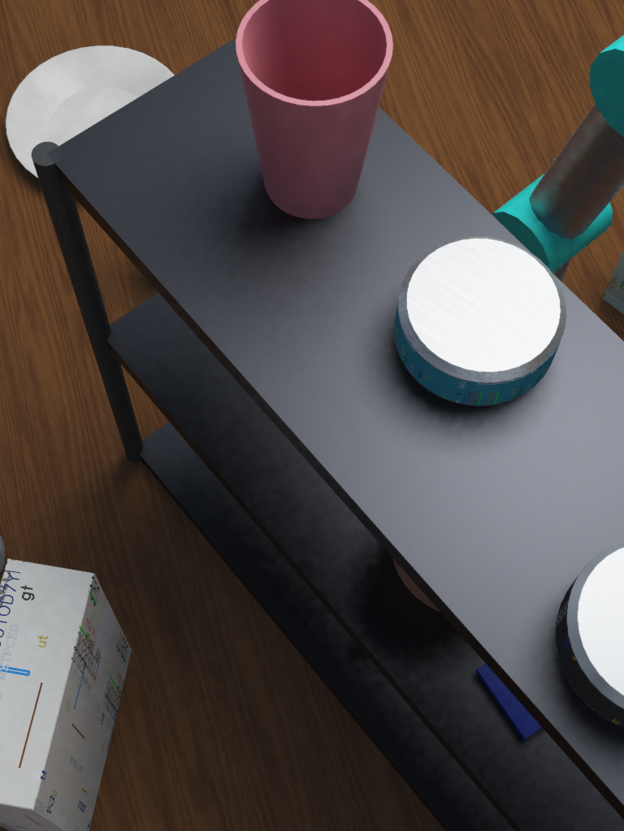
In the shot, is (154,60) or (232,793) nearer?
(232,793)

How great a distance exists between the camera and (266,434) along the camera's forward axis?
0.846m

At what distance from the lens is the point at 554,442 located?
2.030 ft

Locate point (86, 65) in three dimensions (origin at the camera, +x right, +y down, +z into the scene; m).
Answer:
(-0.231, -0.359, 1.248)

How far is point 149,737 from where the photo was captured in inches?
38.54

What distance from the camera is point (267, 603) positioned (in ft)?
3.313

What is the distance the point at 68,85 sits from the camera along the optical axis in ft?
4.082

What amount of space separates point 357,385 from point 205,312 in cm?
9.0

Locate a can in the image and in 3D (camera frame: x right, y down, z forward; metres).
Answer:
(478, 320), at (0.083, -0.047, 0.608)

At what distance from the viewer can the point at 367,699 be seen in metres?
0.978

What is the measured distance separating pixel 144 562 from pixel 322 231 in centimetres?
45.9

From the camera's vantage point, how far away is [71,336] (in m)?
1.131

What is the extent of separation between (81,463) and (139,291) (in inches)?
7.12

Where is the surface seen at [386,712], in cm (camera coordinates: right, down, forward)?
(5.9, 23.7, 97.4)

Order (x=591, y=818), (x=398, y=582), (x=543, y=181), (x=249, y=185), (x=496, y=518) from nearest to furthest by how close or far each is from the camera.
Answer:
(x=496, y=518) → (x=249, y=185) → (x=591, y=818) → (x=398, y=582) → (x=543, y=181)

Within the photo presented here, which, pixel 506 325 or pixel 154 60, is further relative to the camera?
pixel 154 60

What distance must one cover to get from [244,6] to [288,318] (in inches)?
30.02

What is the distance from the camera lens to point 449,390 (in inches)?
24.15
